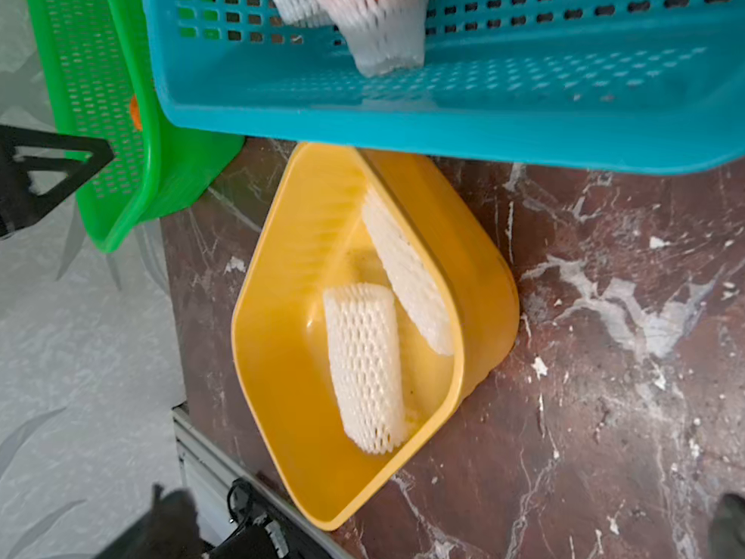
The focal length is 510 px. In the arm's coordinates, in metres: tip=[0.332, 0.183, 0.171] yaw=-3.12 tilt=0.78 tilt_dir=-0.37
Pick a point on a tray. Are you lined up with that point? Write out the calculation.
Tray: at (289, 395)
Where the gripper would land if lowered straight down: (717, 297)
Error right in the image: about -0.286 m
Error up in the image: about -0.132 m
Image right, in the arm's axes = (cos(yaw), sin(yaw)) = (cos(-3.12), sin(-3.12)) = (-1.000, -0.022)
Image up, in the arm's axes = (-sin(yaw), cos(yaw)) = (0.022, -1.000)
Move = error right * image right + error up * image up = -0.286 * (-1.000, -0.022) + (-0.132) * (0.022, -1.000) = (0.283, 0.138) m
New position = tip + move = (0.332, 0.183) + (0.283, 0.138) = (0.615, 0.321) m
Distance to move = sqrt(0.283^2 + 0.138^2) = 0.315 m
Lined up (within 0.02 m)? 0.315 >= 0.02, so no
